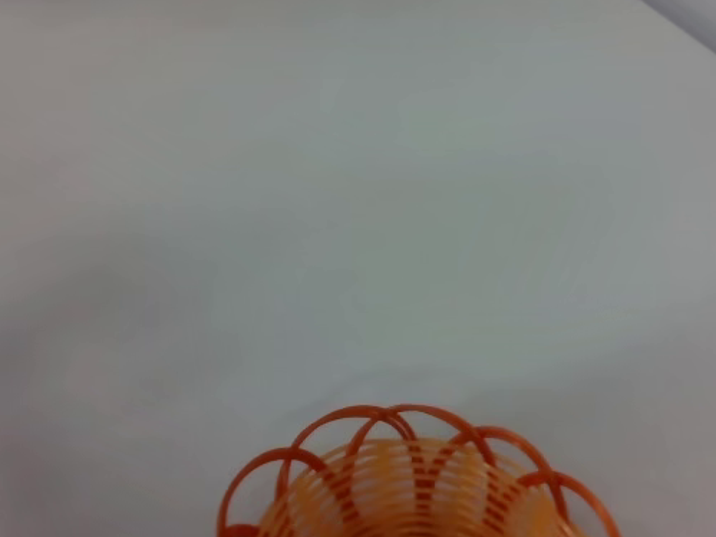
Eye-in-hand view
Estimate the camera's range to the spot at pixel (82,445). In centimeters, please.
That's 32.9 centimeters.
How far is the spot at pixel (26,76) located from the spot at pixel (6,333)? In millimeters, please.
Around 184 millimeters.
